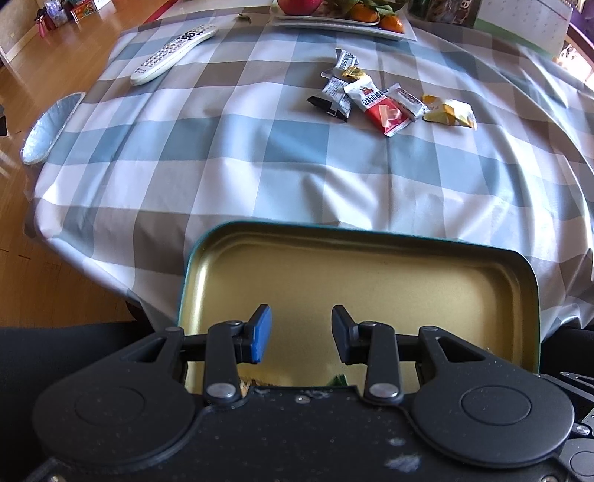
Depth reading at point column 404, row 66?
1) 0.23 m
2) 0.35 m
Answer: 2) 0.35 m
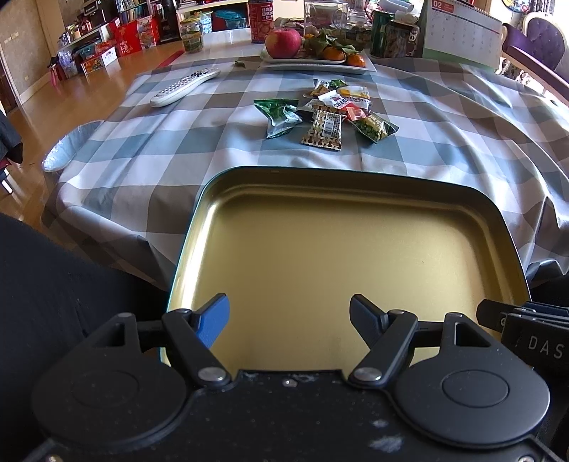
Depth reading at point column 175, row 88?
1) 0.43 m
2) 0.64 m
Answer: 1) 0.43 m
